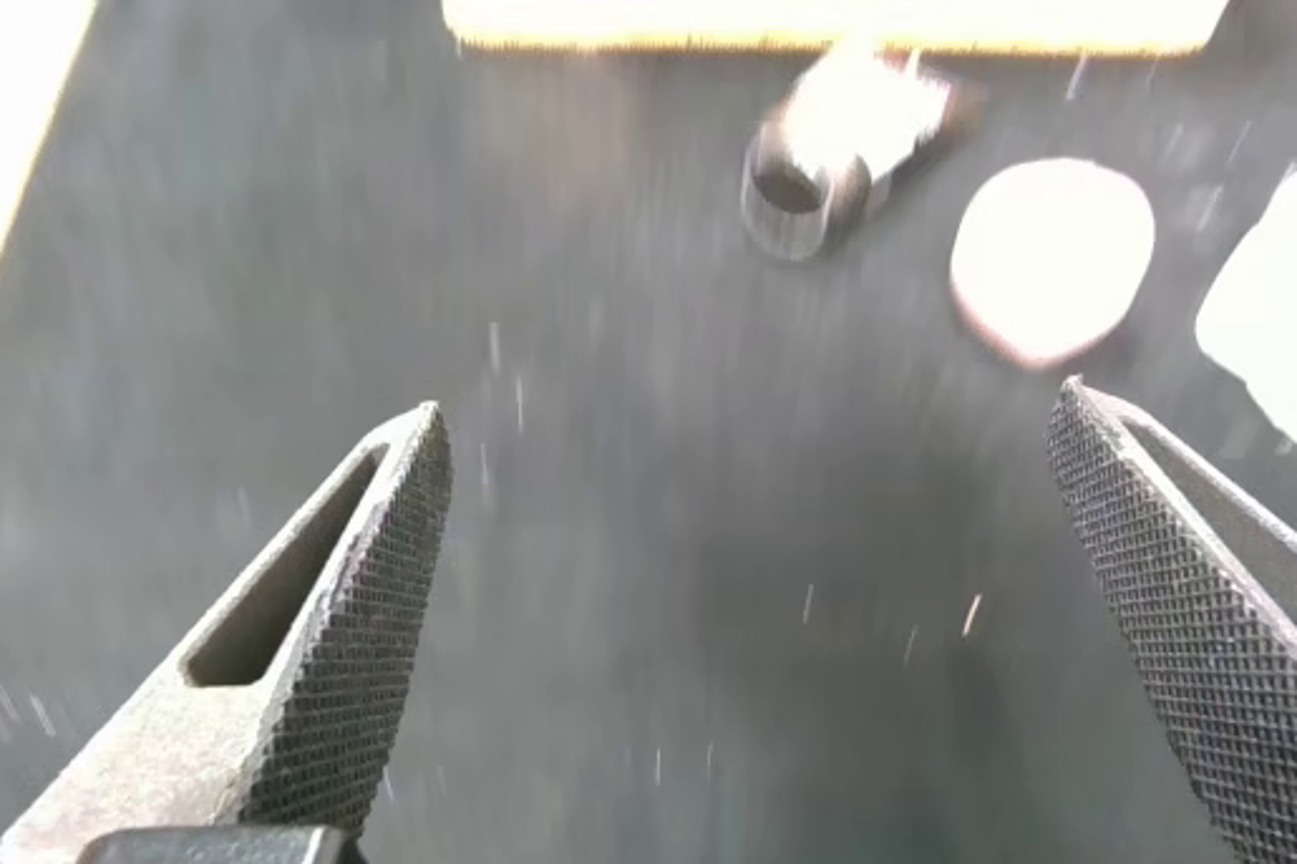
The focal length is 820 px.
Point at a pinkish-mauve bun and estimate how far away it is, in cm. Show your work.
Location: (1056, 235)
Endpoints: (963, 224), (1135, 296)
Apparent size = √((1135 - 963)² + (296 - 224)²) = 186 px
True size ≈ 6.9 cm
Depth = focal length · true size / apparent size = 820 · 6.9 / 186 = 30.4 cm
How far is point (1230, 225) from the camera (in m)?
0.365
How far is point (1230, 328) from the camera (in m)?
0.330
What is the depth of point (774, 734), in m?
0.269
